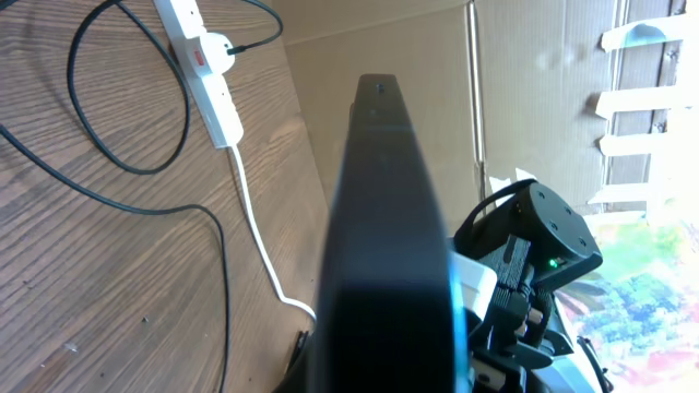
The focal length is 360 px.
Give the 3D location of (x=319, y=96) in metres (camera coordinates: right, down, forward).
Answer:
(-0.080, -0.260, 0.916)

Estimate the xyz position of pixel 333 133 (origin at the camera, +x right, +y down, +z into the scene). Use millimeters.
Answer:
(-45, -171, 955)

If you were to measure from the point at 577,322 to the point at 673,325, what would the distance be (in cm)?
27.8

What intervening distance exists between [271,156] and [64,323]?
471 millimetres

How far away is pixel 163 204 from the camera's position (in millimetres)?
404

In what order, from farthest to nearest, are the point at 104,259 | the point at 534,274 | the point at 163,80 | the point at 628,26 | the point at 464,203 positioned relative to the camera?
the point at 464,203
the point at 628,26
the point at 163,80
the point at 104,259
the point at 534,274

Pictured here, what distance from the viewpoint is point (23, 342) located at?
0.253 metres

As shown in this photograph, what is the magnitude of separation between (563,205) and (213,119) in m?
0.443

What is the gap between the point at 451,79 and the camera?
0.855 meters

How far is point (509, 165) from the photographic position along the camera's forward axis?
3.058 ft

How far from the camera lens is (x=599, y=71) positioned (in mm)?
805

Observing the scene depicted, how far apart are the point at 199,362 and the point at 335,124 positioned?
0.666 meters

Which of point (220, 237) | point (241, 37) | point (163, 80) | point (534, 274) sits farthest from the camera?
point (241, 37)

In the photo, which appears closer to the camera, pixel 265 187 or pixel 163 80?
pixel 163 80

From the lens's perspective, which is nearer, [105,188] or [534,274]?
[534,274]

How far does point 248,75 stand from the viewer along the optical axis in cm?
66.2

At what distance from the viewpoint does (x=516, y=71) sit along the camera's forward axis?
0.828 metres

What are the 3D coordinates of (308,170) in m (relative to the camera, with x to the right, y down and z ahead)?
(-0.109, -0.069, 0.926)

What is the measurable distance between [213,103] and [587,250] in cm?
46.3

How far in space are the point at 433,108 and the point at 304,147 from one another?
1.117ft

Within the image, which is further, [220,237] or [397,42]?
[397,42]

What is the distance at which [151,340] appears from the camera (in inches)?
14.20

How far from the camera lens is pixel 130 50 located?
387mm
